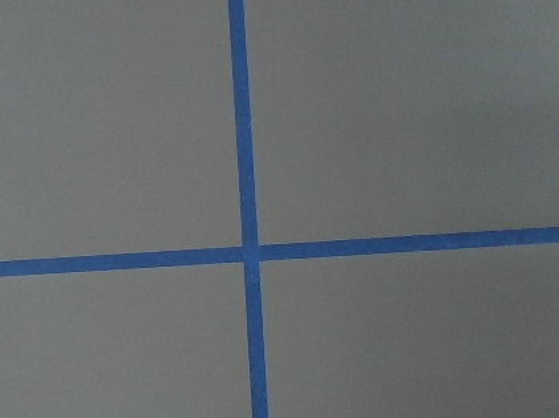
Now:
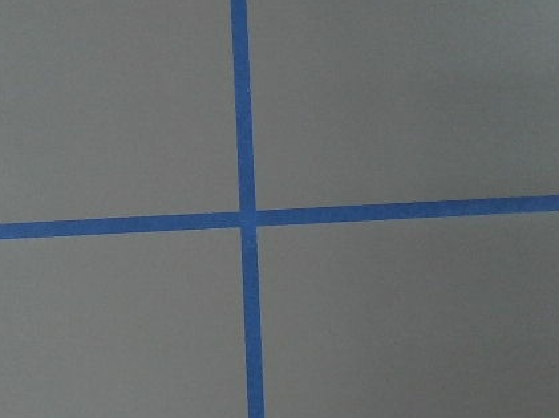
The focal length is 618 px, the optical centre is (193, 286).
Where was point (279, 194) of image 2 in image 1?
[281, 229]
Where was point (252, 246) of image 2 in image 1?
[256, 280]
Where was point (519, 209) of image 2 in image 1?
[520, 241]
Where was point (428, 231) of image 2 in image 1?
[429, 264]
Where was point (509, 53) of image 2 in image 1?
[506, 87]
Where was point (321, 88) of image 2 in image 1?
[322, 124]
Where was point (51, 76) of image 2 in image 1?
[56, 116]
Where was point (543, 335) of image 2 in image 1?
[546, 366]
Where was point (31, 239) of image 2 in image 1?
[38, 276]
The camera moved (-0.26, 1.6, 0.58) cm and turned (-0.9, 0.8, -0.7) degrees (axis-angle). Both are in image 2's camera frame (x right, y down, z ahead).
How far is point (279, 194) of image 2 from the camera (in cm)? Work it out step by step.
Match in image 1: (281, 229)
Lens distortion: small
With the camera's turn undone = (281, 229) rotated by (0.9, -0.8, 0.7) degrees = (273, 220)
Disparity in y = 220 - 194 = 26 px
Pixels from centre = 220 - 286 = -66 px
Depth = (focal length · move down - pixels from centre · move ahead) / disparity = (618 · 1.6 - (-66) · 0.58) / 26 = (988.8 - (-38.28)) / 26 = 1027.08 / 26 = 39.5 cm
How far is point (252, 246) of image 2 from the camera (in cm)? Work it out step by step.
Match in image 1: (256, 280)
Lens distortion: small
With the camera's turn undone = (256, 280) rotated by (0.9, -0.8, 0.7) degrees = (247, 271)
Disparity in y = 271 - 246 = 25 px
Pixels from centre = 271 - 286 = -15 px
Depth = (focal length · move down - pixels from centre · move ahead) / disparity = (618 · 1.6 - (-15) · 0.58) / 25 = (988.8 - (-8.7)) / 25 = 997.5 / 25 = 39.9 cm
